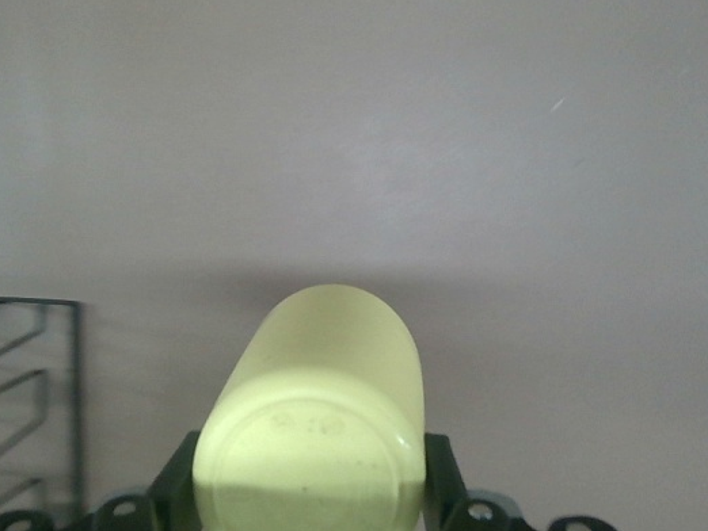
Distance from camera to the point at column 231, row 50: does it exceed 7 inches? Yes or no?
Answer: yes
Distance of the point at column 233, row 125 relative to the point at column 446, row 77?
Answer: 6.3 inches
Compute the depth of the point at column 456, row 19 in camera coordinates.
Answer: 14.8 inches
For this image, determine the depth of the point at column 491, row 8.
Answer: 14.7 inches
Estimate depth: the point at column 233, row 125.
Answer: 15.3 inches
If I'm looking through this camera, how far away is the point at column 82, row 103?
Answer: 15.4 inches
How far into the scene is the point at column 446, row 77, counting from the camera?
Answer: 14.9 inches
